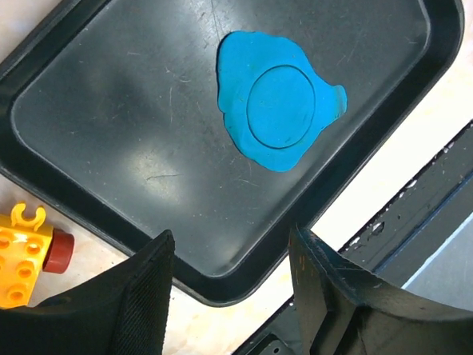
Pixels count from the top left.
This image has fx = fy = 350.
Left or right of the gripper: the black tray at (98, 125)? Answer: Left.
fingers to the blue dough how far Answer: 6.2 inches.
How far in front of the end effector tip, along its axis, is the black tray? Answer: 3.8 inches.
